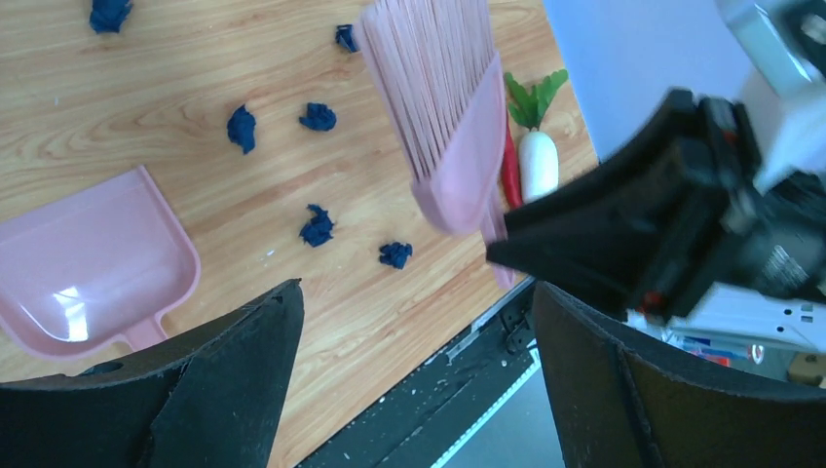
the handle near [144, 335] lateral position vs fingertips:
Left 25 cm
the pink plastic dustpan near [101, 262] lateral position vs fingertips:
Left 28 cm
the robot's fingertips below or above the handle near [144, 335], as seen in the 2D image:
Above
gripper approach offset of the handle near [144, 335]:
9 cm
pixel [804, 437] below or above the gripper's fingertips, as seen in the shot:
Below
